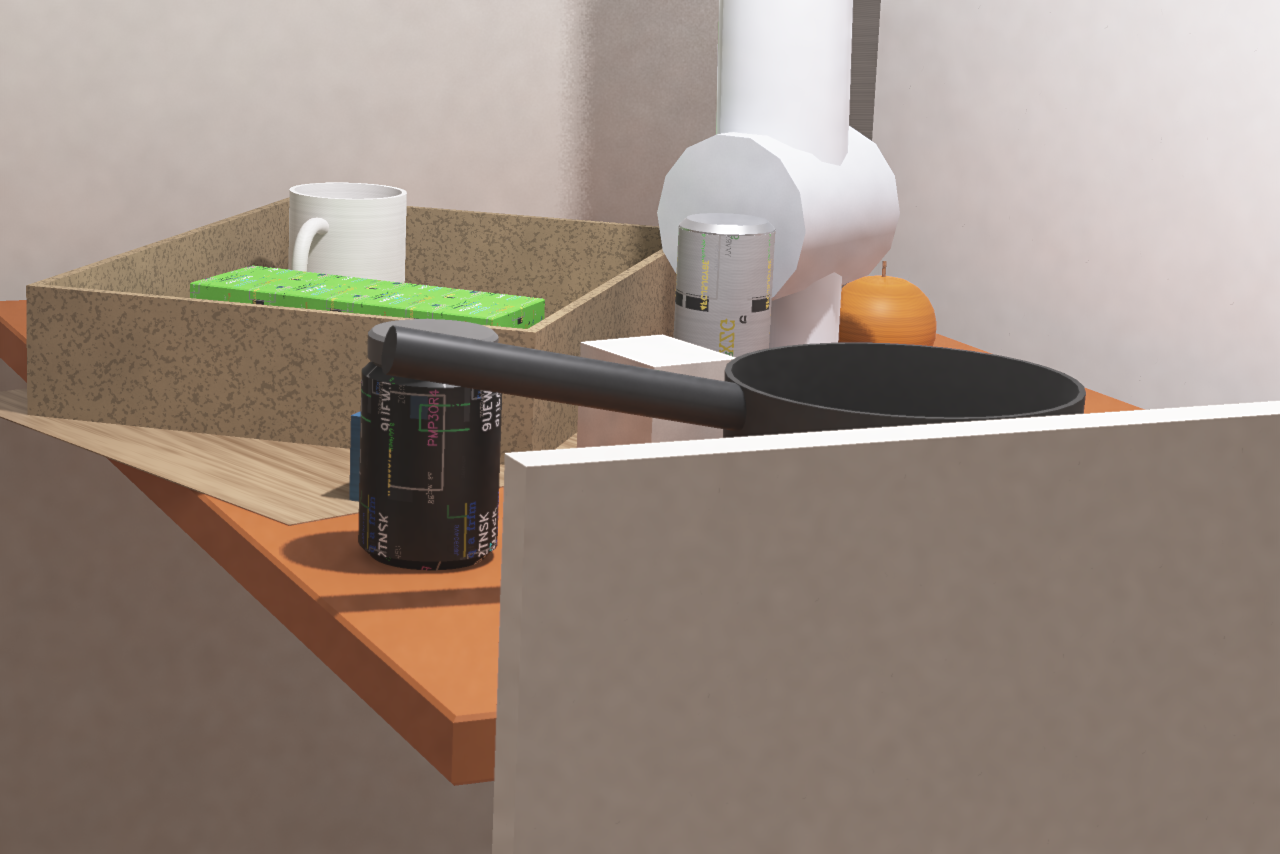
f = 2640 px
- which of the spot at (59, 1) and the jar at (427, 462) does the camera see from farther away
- the spot at (59, 1)
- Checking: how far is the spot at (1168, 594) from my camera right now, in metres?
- 1.1 metres
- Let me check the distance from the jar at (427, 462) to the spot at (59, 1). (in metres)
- 0.8 metres
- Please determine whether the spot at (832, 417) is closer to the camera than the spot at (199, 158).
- yes
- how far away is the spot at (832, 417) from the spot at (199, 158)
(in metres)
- 0.9 metres
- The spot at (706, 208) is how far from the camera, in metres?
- 1.5 metres
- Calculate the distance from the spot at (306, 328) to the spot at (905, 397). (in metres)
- 0.3 metres
